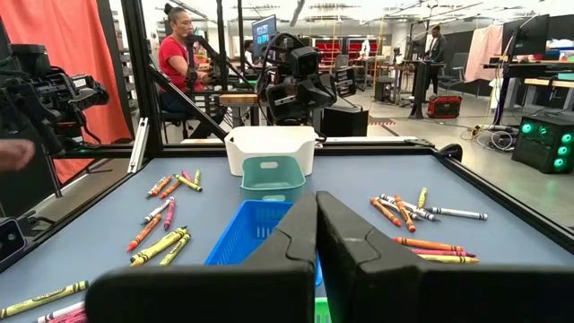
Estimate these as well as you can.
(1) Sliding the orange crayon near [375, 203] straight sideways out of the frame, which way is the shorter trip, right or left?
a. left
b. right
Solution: b
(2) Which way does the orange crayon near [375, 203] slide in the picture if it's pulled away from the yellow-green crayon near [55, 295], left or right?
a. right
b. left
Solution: a
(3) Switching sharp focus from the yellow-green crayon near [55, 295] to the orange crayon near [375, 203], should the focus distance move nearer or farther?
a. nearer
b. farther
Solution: b
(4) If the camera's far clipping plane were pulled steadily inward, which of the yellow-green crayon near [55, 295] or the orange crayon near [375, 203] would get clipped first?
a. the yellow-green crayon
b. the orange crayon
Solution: b
